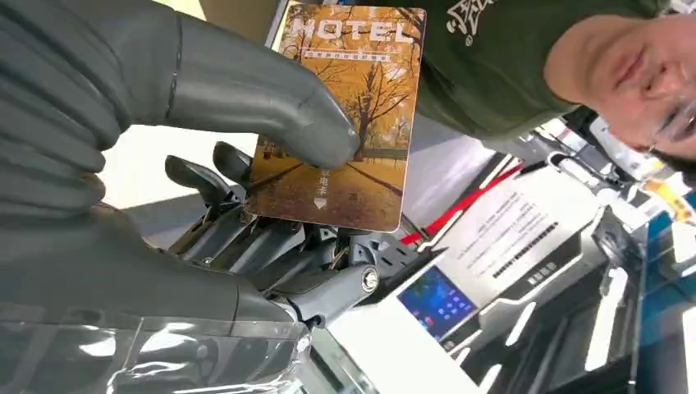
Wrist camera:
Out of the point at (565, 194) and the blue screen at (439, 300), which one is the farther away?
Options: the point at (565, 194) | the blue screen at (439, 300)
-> the blue screen at (439, 300)
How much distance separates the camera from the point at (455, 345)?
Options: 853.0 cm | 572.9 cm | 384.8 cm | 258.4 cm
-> 853.0 cm
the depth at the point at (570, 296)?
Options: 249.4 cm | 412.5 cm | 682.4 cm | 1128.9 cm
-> 682.4 cm
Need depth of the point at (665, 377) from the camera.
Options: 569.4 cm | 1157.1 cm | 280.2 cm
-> 280.2 cm
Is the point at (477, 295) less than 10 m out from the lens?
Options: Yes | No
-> Yes
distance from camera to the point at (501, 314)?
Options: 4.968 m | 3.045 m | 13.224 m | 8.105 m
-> 8.105 m
